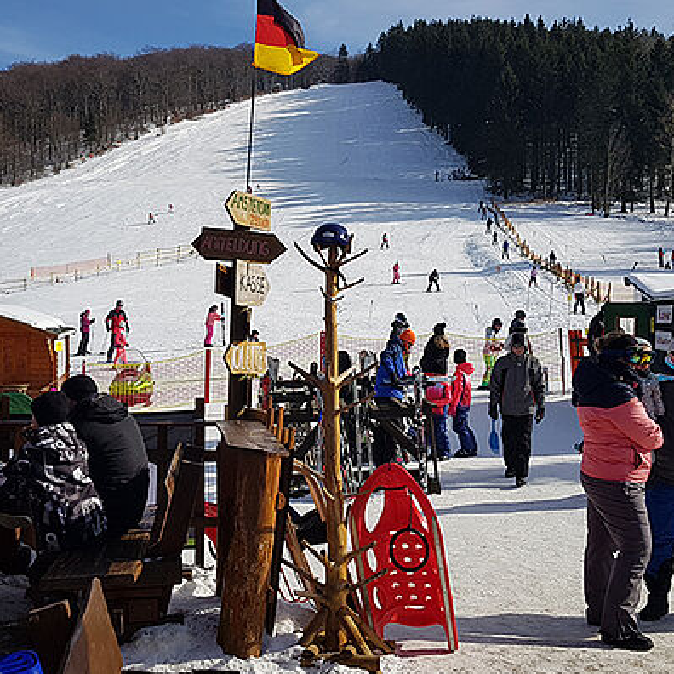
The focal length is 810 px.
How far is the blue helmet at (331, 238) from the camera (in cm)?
429.7
